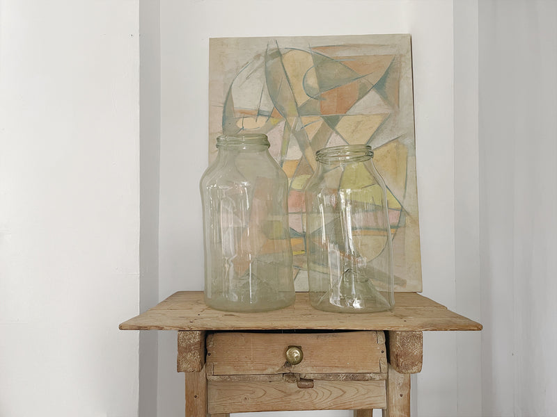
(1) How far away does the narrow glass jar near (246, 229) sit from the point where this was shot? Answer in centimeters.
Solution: 133.0 cm.
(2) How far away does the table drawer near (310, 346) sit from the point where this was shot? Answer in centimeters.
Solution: 121.9 cm.
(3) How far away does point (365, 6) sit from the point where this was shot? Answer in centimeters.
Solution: 166.0 cm.
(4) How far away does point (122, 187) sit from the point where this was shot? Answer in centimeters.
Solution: 149.7 cm.
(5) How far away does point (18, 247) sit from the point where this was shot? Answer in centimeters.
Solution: 150.4 cm.
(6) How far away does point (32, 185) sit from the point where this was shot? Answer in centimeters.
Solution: 150.8 cm.
